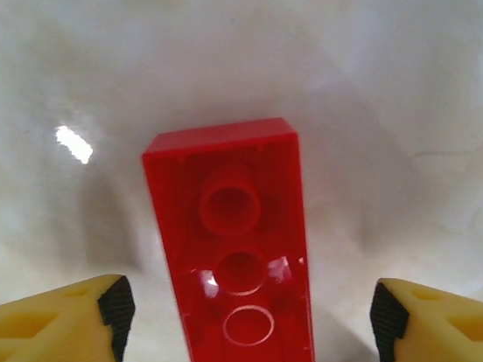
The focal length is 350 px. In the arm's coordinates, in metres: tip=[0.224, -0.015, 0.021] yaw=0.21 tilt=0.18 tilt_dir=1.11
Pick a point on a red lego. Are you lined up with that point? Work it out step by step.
Red lego: pixel (225, 186)
Going straight down, the gripper lands at: (250, 293)
Offset right in the picture ≈ -0.006 m
Offset up in the picture ≈ 0.035 m
Picture right, in the arm's axes = (cos(yaw), sin(yaw)) = (cos(0.21), sin(0.21)) = (0.978, 0.208)
Picture up, in the arm's axes = (-sin(yaw), cos(yaw)) = (-0.208, 0.978)
Move = offset right × picture right + offset up × picture up = -0.006 × (0.978, 0.208) + 0.035 × (-0.208, 0.978) = (-0.013, 0.033) m
New position = tip + move = (0.224, -0.015) + (-0.013, 0.033) = (0.211, 0.018) m
Length of the move = √((-0.013)² + 0.033²) = 0.035 m
Lined up (within 0.02 m)? 0.035 ≥ 0.02, so no
